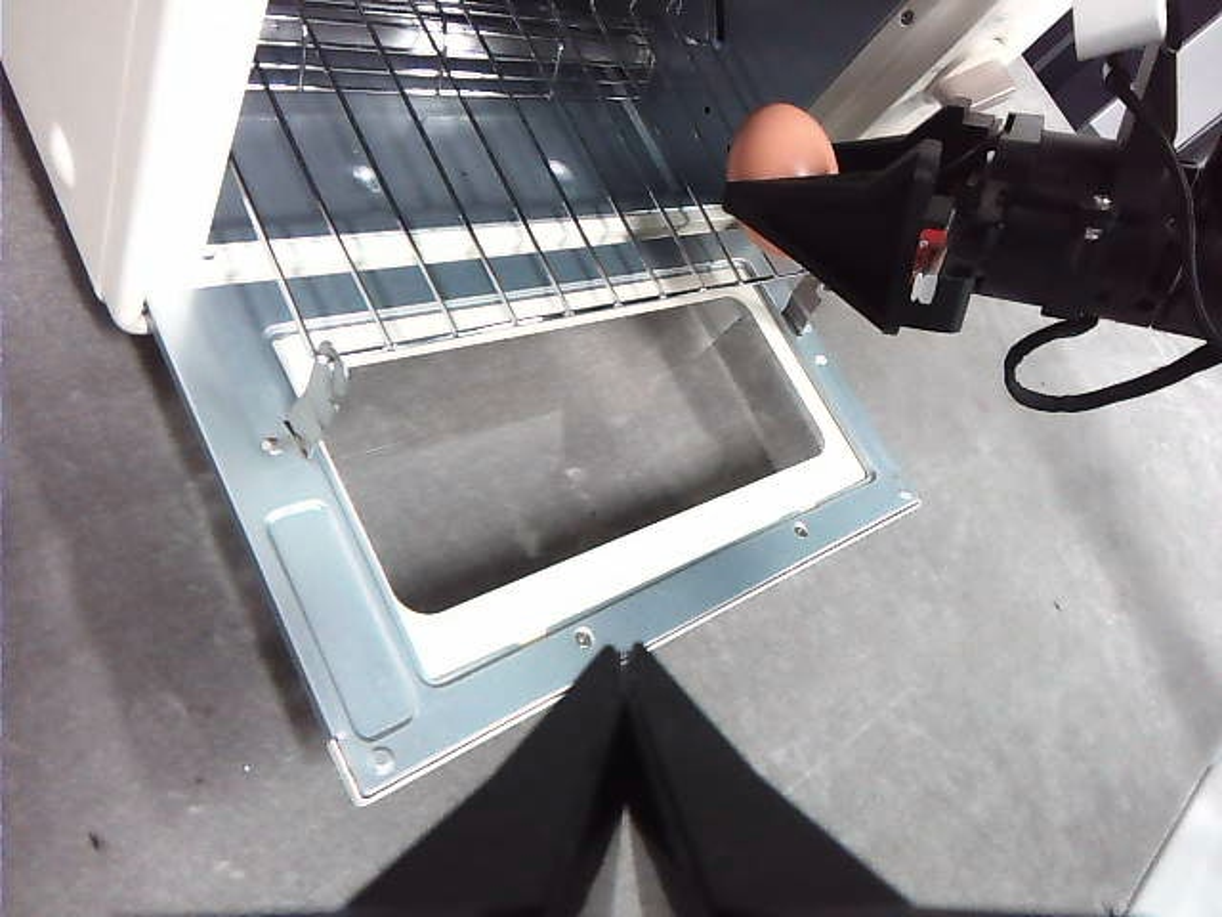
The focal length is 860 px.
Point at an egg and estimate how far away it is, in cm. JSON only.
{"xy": [783, 142], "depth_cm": 33.7}
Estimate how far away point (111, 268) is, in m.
0.252
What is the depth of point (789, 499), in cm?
37.4
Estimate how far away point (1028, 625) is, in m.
0.493
